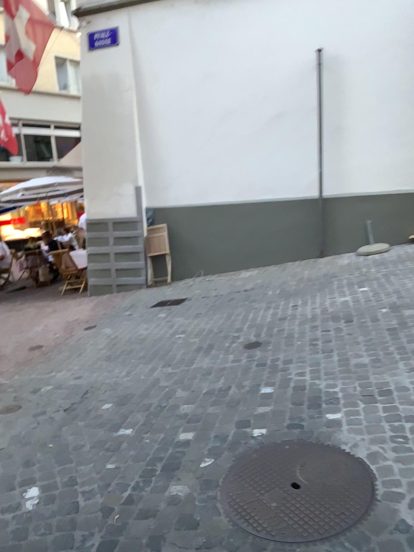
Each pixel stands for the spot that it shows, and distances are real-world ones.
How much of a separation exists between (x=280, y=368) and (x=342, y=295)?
5.60 feet

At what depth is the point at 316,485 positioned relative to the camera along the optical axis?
2094mm

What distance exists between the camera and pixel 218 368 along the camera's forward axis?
3.65m

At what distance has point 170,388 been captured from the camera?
11.3ft

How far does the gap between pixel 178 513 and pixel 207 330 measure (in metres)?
2.66

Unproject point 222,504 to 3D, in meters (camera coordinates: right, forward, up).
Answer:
(0.07, 2.06, -1.05)

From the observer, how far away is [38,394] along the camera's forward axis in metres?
3.75

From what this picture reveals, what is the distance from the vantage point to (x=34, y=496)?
7.52 ft

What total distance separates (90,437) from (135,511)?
32.6 inches

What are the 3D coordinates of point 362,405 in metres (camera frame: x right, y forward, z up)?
(0.91, 2.68, -0.79)

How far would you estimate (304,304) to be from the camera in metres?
4.82

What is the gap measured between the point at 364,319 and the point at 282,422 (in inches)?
67.8

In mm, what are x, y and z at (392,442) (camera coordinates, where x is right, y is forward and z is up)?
(930, 2299, -859)

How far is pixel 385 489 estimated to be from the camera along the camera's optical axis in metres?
2.00

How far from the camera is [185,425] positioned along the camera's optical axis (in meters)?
2.84

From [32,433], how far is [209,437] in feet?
3.98

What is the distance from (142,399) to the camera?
3322 millimetres
